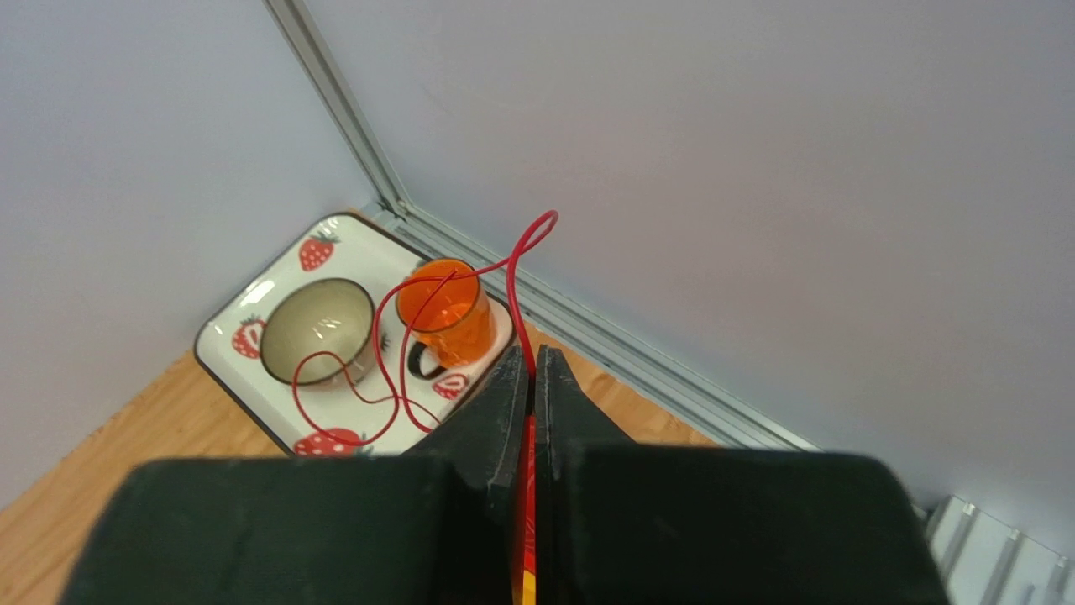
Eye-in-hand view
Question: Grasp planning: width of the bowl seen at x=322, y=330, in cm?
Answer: 11 cm.

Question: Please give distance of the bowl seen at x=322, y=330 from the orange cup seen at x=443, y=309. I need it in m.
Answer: 0.15 m.

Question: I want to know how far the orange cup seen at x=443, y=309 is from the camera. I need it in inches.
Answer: 23 in.

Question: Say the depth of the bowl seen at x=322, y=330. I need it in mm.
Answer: 608 mm.

